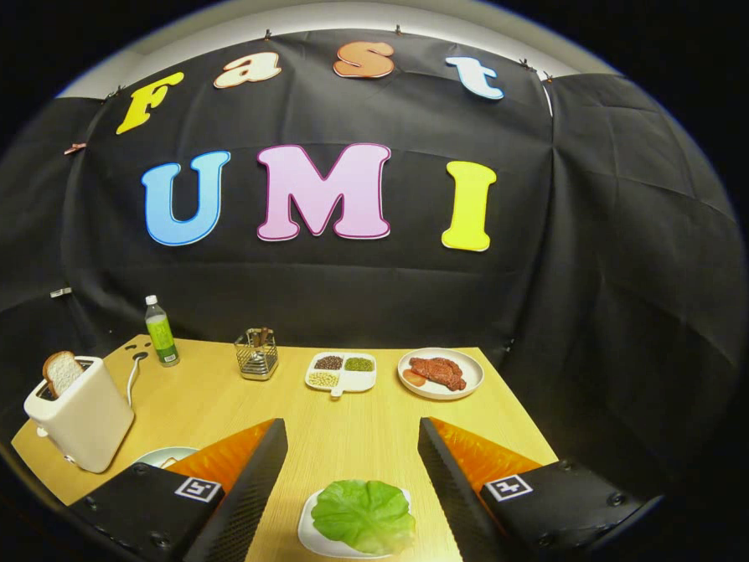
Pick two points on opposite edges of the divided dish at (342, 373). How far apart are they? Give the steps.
Actual size: about 16.1 cm
Opposite edges: (306, 374), (376, 374)
Size in the image = 376 - 306 = 70 px
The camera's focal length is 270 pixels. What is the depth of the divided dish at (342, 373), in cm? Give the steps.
Distance from the camera = focal length * actual size / size in the image = 270 * 16.1 / 70 = 62.1 cm
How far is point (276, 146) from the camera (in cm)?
59.9
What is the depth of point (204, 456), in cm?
9.0
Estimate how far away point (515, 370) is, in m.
0.875
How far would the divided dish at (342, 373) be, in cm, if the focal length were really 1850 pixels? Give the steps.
Distance from the camera = focal length * actual size / size in the image = 1850 * 16.1 / 70 = 425.5 cm
